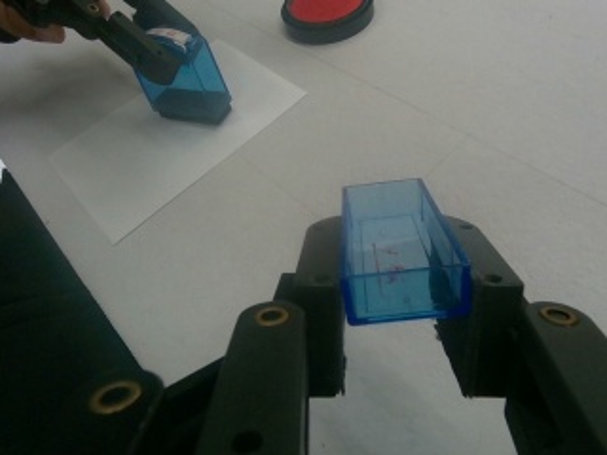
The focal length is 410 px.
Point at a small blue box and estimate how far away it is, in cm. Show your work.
Position in the image: (192, 99)
Edges: (178, 117), (195, 35)
Apparent size = √((195 − 178)² + (117 − 35)²) = 84 px
Actual size ≈ 5.1 cm
Depth = focal length × actual size / apparent size = 410 × 5.1 / 84 = 24.9 cm
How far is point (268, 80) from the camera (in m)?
0.281
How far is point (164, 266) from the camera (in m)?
0.212
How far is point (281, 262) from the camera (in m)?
0.203
